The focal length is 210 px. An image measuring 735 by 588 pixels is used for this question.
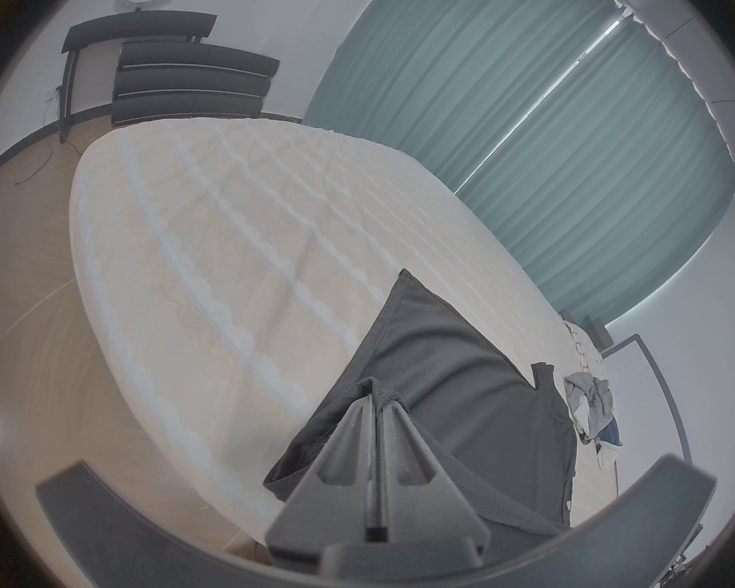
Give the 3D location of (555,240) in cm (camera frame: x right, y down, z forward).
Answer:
(137.1, -39.8, 118.7)

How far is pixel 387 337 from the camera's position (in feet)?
0.725

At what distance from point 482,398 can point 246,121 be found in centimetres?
64.3

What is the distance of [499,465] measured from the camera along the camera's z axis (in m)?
0.191

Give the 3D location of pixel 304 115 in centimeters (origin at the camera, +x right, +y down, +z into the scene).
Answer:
(-64.9, -181.5, 170.5)

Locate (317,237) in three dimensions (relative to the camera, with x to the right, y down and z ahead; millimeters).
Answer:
(-63, -70, 257)

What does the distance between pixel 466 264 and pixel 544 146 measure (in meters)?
1.380

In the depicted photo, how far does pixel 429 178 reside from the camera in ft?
3.212

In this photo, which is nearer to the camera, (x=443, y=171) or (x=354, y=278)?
(x=354, y=278)

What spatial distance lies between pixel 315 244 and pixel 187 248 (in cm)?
13.8

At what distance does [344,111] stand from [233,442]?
2241mm

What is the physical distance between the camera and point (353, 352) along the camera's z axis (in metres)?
0.196

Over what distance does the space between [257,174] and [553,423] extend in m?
0.737

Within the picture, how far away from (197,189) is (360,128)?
1.895 metres

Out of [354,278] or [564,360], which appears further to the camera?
[564,360]

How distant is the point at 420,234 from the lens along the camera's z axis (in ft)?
1.440

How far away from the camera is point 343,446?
61 millimetres

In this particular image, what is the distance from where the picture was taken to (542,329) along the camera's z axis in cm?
64.0

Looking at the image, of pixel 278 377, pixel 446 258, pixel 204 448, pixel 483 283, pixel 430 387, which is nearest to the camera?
pixel 204 448

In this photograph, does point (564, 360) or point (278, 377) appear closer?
point (278, 377)

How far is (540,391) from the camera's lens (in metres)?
0.348

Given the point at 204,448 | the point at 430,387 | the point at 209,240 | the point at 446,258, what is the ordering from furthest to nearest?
the point at 446,258 > the point at 430,387 > the point at 209,240 > the point at 204,448

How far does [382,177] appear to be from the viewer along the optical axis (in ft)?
1.777
